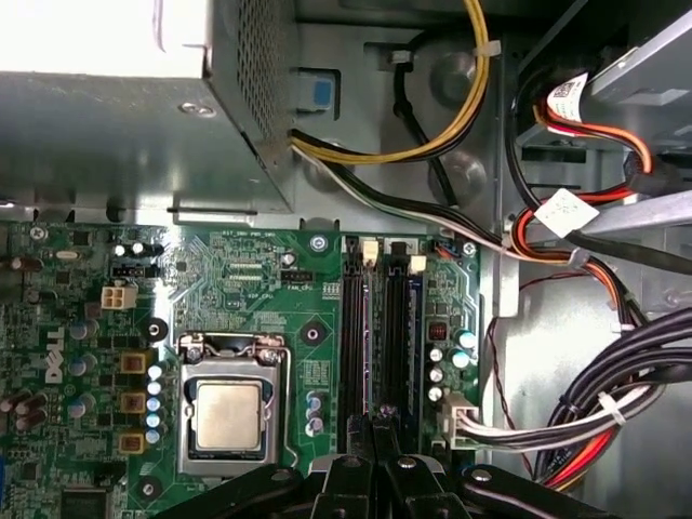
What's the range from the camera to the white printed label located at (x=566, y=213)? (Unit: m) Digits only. 0.137
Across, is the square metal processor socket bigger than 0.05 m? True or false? false
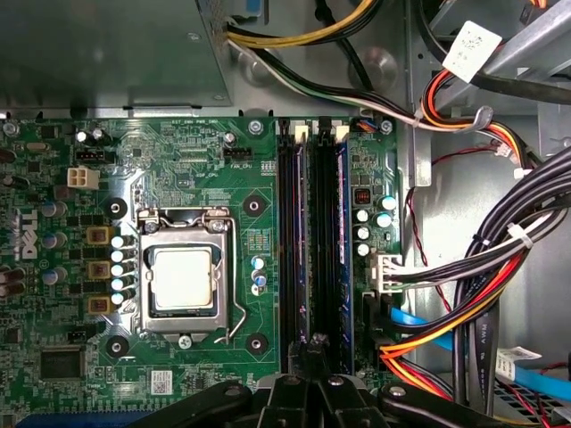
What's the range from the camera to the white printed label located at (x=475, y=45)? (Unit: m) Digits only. 0.123
